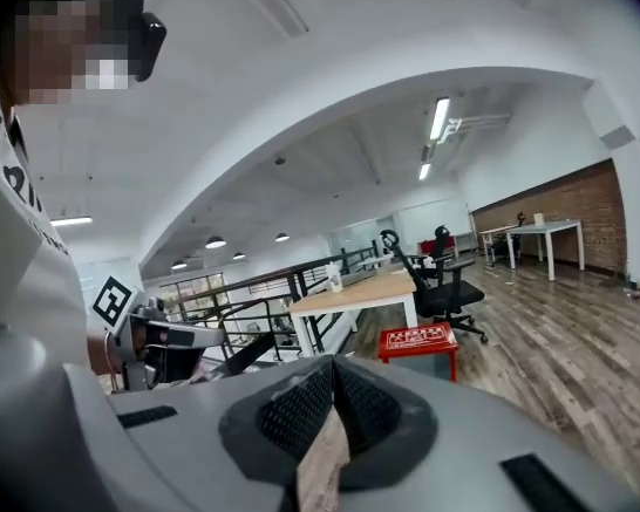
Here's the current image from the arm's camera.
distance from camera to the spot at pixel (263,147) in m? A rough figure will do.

1.5 m

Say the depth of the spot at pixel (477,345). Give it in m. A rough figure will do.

1.0 m

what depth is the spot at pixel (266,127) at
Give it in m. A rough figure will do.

1.5 m

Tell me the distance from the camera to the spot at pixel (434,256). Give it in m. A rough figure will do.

2.4 m

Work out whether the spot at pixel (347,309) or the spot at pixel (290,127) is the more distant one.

the spot at pixel (290,127)

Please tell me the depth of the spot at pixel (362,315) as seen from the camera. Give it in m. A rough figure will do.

2.6 m

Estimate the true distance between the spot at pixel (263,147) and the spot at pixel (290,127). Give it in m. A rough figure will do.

0.3 m

